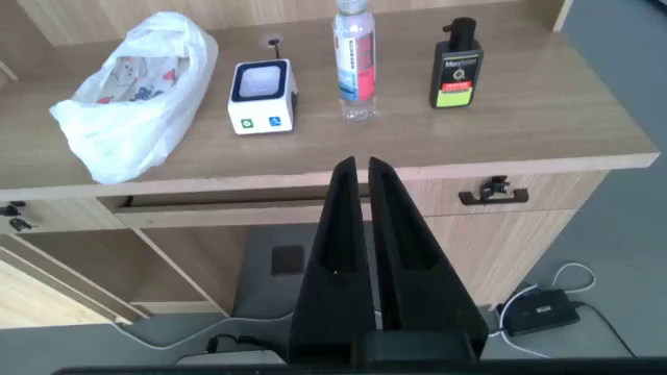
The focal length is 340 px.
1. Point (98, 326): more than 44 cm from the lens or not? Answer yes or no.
yes
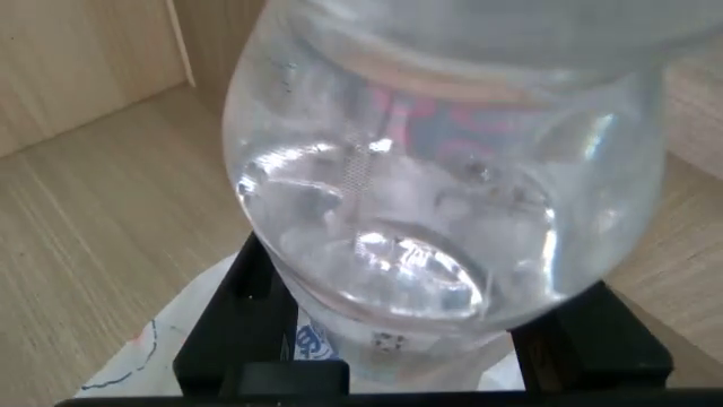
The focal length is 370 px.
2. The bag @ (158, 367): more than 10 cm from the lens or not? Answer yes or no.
yes
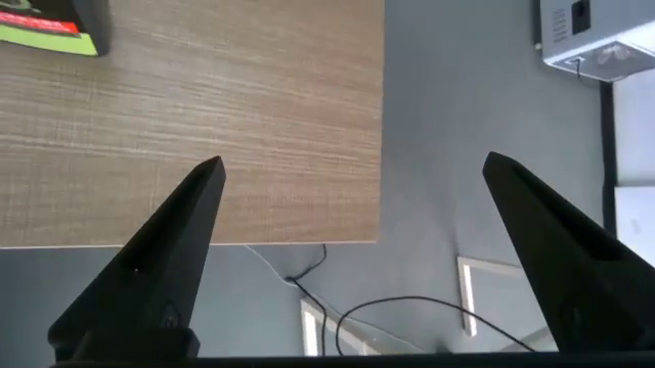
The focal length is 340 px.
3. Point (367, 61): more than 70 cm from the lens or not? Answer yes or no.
no
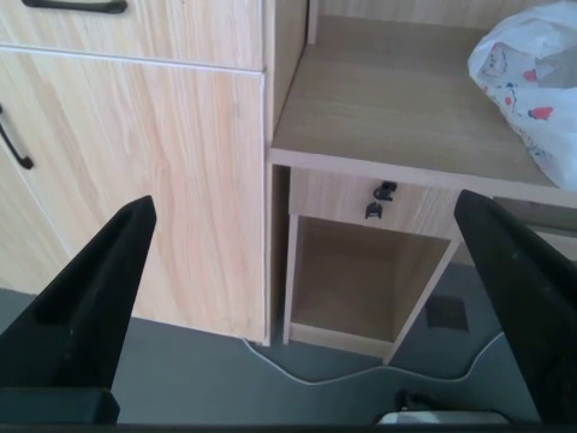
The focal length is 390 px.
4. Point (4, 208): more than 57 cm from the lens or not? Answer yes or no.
yes
